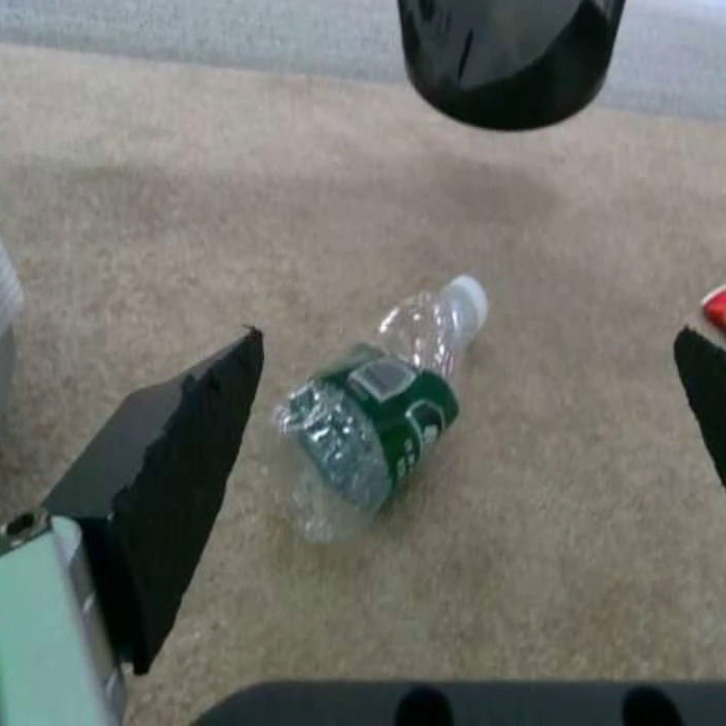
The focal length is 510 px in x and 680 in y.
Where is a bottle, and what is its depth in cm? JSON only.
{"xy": [355, 431], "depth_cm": 23.7}
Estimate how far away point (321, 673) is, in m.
0.217
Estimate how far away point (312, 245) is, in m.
0.439
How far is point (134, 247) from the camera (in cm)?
40.5
